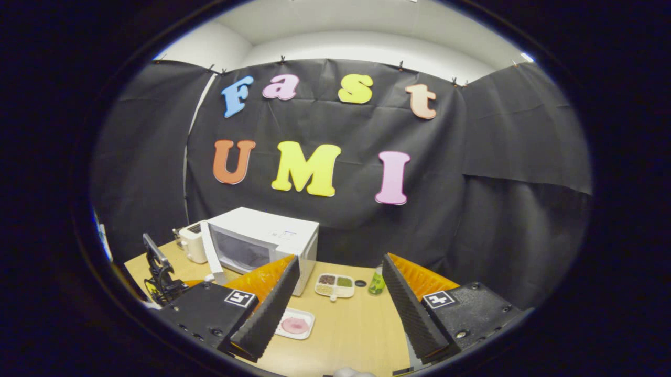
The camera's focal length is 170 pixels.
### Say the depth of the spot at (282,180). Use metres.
about 0.921 m

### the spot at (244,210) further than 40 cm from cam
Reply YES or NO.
YES

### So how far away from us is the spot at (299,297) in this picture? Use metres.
about 0.509 m

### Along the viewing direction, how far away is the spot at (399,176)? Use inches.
about 33.4 in

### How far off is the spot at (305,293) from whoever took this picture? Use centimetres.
about 54.2 cm

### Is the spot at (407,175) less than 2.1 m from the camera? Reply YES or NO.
YES

